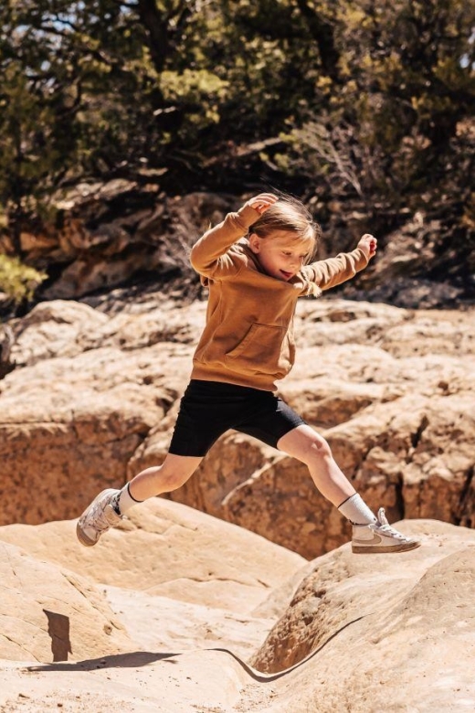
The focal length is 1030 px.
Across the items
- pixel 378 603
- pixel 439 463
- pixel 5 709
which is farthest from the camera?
pixel 439 463

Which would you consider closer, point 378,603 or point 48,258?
point 378,603

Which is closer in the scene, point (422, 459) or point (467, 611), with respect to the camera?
point (467, 611)

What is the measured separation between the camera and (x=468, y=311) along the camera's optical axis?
36.0 ft

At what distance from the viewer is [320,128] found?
46.7 ft

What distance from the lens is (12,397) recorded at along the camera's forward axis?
8422 mm

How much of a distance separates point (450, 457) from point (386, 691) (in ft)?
13.0

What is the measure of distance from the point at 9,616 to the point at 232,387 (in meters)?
1.26

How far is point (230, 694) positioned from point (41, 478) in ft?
15.0

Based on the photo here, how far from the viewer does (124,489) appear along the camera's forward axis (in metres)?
4.50

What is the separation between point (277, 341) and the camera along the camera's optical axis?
424 cm

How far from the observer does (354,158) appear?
14.5 metres

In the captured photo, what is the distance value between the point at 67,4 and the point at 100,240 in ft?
12.3

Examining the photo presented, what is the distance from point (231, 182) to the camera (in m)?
16.3

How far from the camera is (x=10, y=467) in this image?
782cm

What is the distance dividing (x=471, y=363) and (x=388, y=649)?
4.88m

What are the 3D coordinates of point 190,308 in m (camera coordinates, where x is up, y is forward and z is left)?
(0.46, 9.88, 0.45)

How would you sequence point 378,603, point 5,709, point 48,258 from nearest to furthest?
point 5,709 < point 378,603 < point 48,258

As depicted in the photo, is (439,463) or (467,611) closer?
(467,611)

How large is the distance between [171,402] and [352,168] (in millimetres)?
7240

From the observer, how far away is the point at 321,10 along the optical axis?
1555cm

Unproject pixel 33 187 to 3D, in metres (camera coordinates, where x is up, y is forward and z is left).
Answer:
(2.64, 16.11, 3.20)

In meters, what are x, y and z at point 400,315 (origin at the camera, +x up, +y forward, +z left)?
(0.36, 9.04, -1.43)
